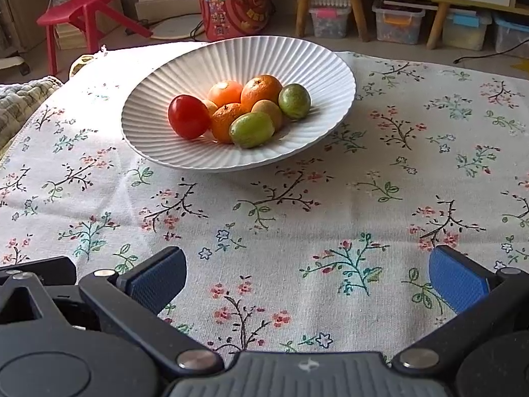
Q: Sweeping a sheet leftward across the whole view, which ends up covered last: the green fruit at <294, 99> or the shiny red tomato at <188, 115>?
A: the shiny red tomato
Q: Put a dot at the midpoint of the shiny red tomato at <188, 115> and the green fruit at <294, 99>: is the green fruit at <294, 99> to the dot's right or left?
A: right
